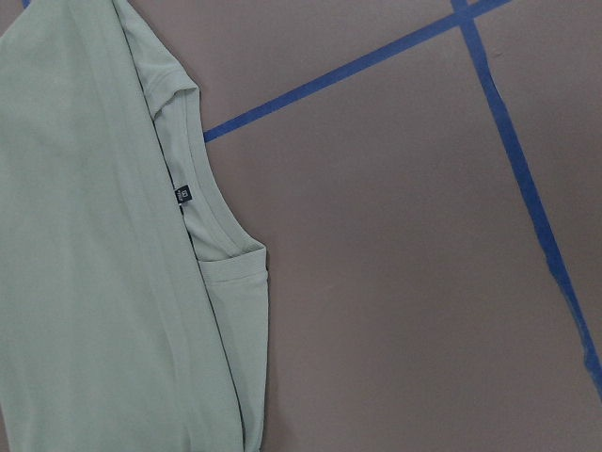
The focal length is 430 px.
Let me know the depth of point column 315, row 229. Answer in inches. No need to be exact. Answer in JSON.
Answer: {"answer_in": 14}
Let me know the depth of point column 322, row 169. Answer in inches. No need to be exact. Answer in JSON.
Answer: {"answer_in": 14}
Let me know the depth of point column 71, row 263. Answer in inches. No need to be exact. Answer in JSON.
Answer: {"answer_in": 17}
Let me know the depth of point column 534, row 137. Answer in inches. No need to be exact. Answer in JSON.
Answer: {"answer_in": 12}
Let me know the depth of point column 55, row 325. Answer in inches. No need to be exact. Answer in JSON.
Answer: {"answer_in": 17}
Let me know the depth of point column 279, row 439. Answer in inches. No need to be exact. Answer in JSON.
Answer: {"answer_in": 14}
